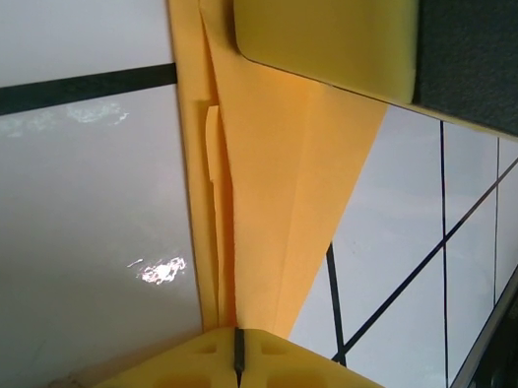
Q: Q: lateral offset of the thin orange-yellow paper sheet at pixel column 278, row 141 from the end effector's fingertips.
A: Right: 0.4 inches.
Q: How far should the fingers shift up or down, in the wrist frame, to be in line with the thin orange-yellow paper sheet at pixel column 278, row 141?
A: Up: 1.7 inches.
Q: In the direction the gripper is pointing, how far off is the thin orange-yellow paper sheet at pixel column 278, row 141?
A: 1.1 inches.
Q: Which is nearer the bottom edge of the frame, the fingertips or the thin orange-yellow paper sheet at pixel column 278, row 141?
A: The fingertips.
